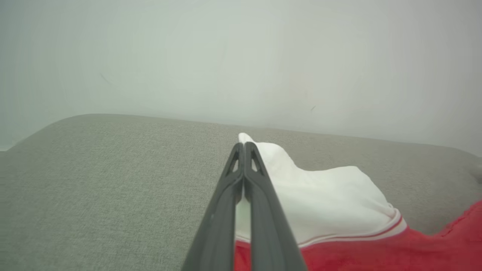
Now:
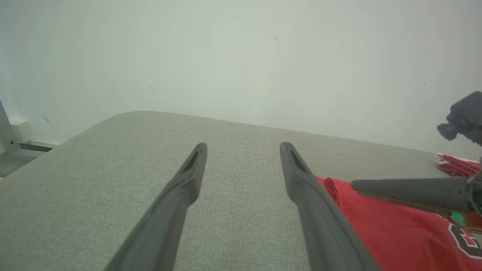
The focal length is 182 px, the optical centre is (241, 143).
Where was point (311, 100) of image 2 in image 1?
[319, 86]
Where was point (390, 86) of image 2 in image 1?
[423, 66]
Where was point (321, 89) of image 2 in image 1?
[332, 71]
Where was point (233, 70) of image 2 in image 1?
[211, 48]
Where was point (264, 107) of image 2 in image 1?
[256, 97]
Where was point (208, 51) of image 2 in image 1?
[172, 19]
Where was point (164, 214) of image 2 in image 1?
on the gripper
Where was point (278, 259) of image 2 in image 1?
out of view
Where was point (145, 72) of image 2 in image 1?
[91, 56]
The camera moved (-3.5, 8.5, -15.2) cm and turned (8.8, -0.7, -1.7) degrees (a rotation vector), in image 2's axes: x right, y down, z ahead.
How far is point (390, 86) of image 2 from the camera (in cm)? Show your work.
In image 1: (423, 66)
Lens distortion: too large to triangulate
Depth ~ 63.6 cm
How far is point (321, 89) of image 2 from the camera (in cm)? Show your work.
In image 1: (332, 71)
Lens distortion: small
With the camera's turn undone = (332, 71) rotated by (-8.8, 0.7, 1.7) degrees = (332, 104)
Shift in y = 104 - 89 = 15 px
Pixels from centre = 104 - 143 = -39 px
Depth = (focal length * move down - pixels from centre * move ahead) / shift = (182 * 8.5 - (-39) * (-15.2)) / 15 = (1547 - 592.8) / 15 = 954.2 / 15 = 63.6 cm
